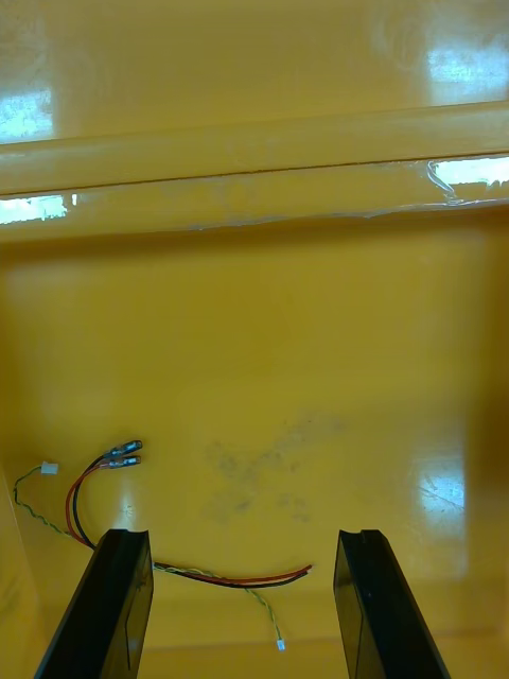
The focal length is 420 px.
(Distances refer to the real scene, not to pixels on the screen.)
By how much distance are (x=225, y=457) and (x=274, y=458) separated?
2.7cm

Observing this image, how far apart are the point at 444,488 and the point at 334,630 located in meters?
0.12

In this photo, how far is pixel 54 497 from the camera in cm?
24.3

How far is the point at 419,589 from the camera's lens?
10.27 inches

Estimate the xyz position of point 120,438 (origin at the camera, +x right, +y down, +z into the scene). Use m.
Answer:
(-0.070, 0.055, 0.232)

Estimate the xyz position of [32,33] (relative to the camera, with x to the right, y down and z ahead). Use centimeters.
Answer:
(-9.2, -13.2, 17.9)

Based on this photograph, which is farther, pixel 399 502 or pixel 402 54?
pixel 399 502

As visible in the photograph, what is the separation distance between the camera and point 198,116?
0.618ft

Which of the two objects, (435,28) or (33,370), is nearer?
(435,28)

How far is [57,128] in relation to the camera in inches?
7.47

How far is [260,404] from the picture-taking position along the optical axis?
227 mm

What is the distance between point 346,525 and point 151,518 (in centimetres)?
11.6

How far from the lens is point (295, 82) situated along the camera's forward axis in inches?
7.27

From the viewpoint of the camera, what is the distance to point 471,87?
7.33 inches

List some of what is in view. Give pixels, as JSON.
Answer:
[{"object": "thin cable", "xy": [234, 580]}]

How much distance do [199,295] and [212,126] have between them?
0.254ft

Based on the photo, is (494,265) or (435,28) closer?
(435,28)

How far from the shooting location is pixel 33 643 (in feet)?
0.85
